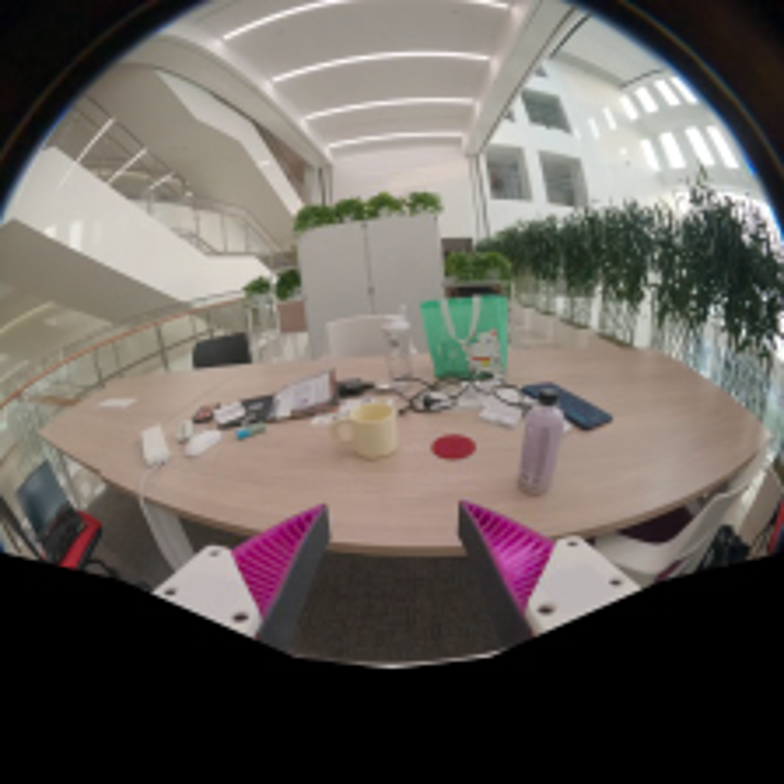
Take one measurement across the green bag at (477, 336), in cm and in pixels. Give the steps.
Real span ≈ 24.9 cm
Edges: (428, 336), (505, 336)
Span in pixels = 505 - 428 = 77 px
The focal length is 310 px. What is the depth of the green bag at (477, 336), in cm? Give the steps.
Distance = focal length × real span / span in pixels = 310 × 24.9 / 77 = 100.2 cm
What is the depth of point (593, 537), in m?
0.365
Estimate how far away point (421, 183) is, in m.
6.056
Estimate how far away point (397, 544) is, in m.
0.396
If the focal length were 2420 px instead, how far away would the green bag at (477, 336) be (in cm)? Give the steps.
Distance = focal length × real span / span in pixels = 2420 × 24.9 / 77 = 782.6 cm
